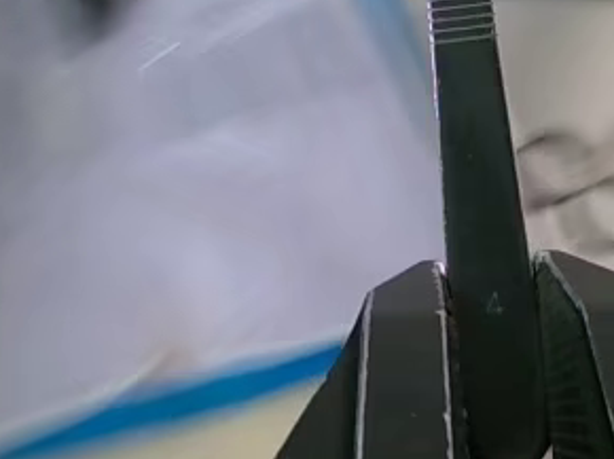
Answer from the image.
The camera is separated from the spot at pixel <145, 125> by 9.5 inches.
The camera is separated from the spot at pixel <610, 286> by 3.2 inches.
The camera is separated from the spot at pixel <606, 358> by 2.7 inches.
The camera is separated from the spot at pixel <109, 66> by 9.9 inches.
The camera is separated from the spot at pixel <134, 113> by 9.6 inches.
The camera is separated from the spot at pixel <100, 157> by 9.2 inches.
